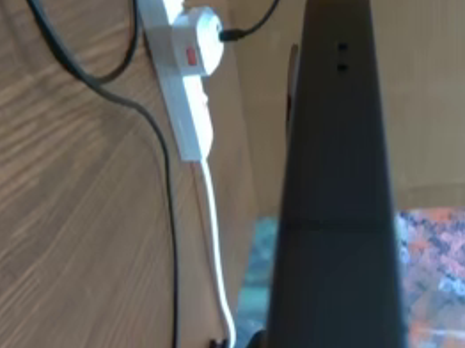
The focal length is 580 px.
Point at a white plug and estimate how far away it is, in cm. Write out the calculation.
Position in the image: (185, 47)
Edges: (155, 62), (220, 43)
Size in the image = √((220 - 155)² + (62 - 43)²) = 68 px
Physical size ≈ 6.0 cm
Depth = focal length × physical size / size in the image = 580 × 6.0 / 68 = 51.2 cm
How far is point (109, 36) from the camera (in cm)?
42.9
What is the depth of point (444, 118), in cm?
96.3
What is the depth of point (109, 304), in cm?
39.3
